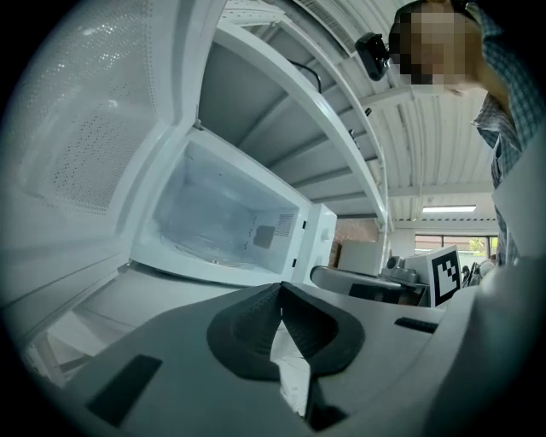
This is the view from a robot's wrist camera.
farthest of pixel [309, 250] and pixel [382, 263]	pixel [382, 263]
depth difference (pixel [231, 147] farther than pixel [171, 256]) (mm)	50
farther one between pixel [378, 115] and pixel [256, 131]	pixel [378, 115]
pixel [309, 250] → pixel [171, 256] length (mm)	289
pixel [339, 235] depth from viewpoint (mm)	1668
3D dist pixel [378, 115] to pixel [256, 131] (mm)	1750
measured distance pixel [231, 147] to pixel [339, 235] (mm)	1766
